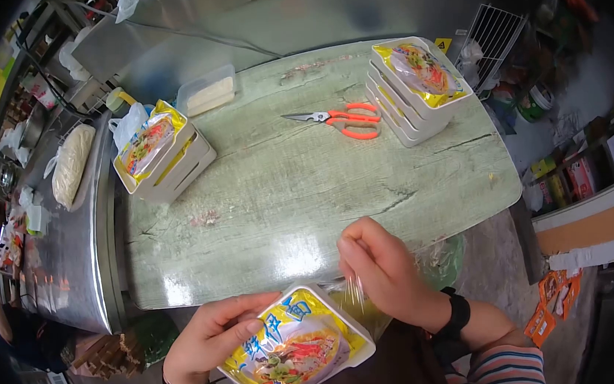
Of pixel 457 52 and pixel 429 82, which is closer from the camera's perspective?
pixel 429 82

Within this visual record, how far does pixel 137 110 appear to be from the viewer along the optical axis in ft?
1.252

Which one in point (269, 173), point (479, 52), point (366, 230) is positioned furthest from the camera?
point (479, 52)

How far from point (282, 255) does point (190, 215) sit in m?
0.216

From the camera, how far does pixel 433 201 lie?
38.4 cm

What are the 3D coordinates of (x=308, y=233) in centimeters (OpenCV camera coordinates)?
(0.2, 7.3, 39.4)

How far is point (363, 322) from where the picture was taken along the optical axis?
0.243 m

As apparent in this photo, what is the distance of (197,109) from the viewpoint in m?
0.512

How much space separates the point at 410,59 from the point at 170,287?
0.633 metres

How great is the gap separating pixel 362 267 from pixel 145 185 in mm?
363

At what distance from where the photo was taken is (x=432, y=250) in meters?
0.674

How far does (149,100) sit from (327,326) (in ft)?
2.196

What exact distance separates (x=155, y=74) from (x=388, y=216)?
0.683m

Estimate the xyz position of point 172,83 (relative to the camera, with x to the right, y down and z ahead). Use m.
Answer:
(-0.374, -0.298, 0.499)

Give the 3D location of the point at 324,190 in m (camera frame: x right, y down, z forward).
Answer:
(0.032, -0.002, 0.414)

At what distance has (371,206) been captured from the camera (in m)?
0.396

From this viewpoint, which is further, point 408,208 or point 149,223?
point 149,223

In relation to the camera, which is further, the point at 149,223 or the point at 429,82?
the point at 149,223

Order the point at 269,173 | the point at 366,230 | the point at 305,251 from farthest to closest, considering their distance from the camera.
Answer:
the point at 269,173
the point at 305,251
the point at 366,230

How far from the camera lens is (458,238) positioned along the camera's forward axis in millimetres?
619

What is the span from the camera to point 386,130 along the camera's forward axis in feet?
1.427

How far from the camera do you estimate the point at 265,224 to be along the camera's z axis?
409 millimetres

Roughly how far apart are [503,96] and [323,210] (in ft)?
6.386
